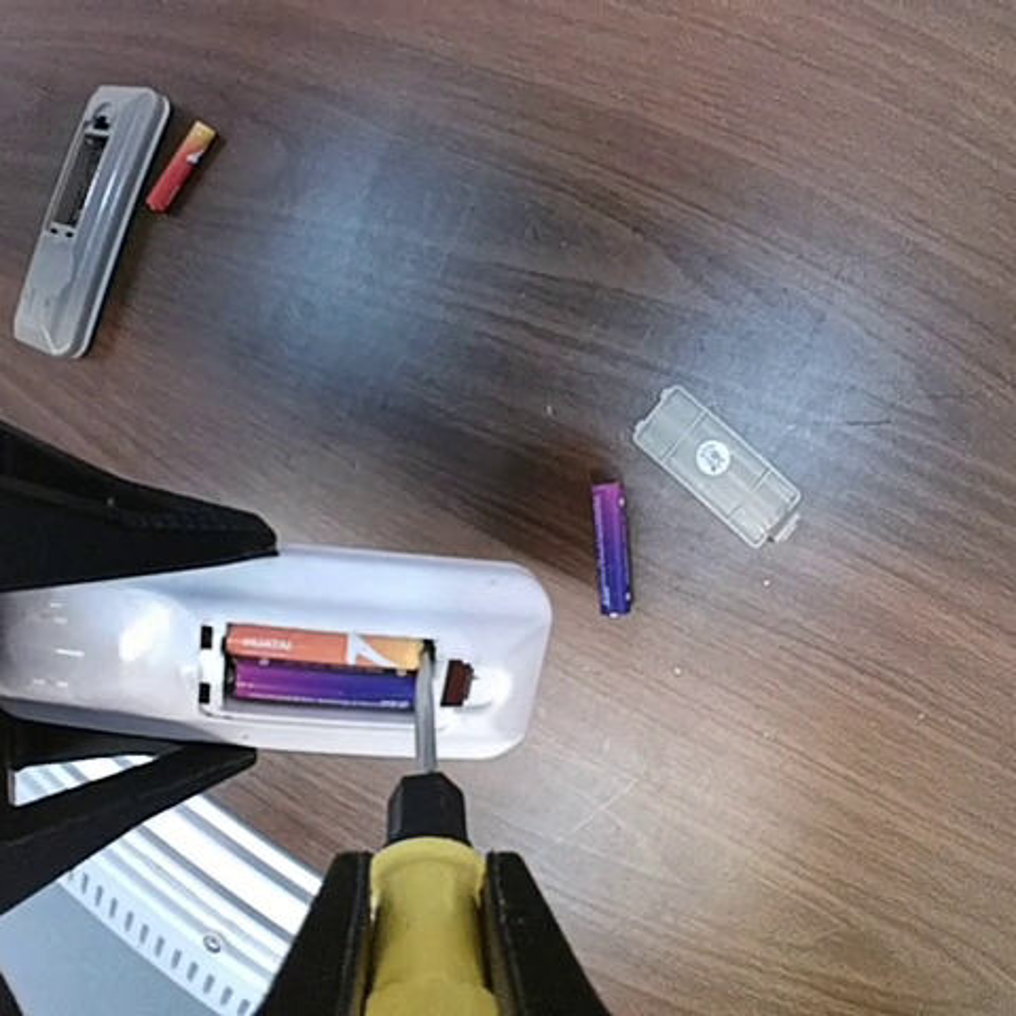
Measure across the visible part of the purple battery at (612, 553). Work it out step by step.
True size ≈ 4.3 cm
Edges: (608, 483), (617, 614)
Size in the image = sqrt((617 - 608)^2 + (614 - 483)^2) = 131 px
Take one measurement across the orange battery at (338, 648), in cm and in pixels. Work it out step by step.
True size ≈ 4.2 cm
Edges: (226, 639), (420, 656)
Size in the image = sqrt((420 - 226)^2 + (656 - 639)^2) = 195 px
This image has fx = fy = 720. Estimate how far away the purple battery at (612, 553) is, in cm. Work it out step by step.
Depth = focal length * true size / size in the image = 720 * 4.3 / 131 = 23.6 cm
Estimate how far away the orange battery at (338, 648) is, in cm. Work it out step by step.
Depth = focal length * true size / size in the image = 720 * 4.2 / 195 = 15.5 cm
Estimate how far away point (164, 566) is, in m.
0.129
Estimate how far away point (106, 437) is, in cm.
30.9
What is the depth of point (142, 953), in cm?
32.1
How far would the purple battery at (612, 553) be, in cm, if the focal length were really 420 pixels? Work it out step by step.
Depth = focal length * true size / size in the image = 420 * 4.3 / 131 = 13.8 cm
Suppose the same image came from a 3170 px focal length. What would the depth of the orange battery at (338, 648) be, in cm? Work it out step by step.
Depth = focal length * true size / size in the image = 3170 * 4.2 / 195 = 68.3 cm
